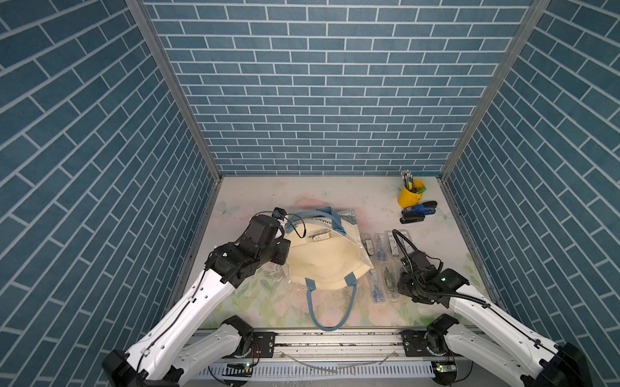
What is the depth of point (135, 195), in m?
0.722
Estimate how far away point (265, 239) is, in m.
0.547
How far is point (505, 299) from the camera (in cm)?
87.1
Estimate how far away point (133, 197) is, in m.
0.716
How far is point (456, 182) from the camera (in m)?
1.201
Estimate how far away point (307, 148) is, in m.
1.148
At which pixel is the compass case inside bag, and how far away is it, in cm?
(319, 237), 97.0 cm
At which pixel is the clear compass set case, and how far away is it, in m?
(366, 238), 0.997 m
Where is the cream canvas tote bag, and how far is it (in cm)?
(328, 252), 96.6 cm
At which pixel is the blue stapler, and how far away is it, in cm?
(428, 207), 107.2 cm
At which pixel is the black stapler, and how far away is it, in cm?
(408, 217), 104.8 cm
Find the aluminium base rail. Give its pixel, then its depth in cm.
(300, 359), 73.1 cm
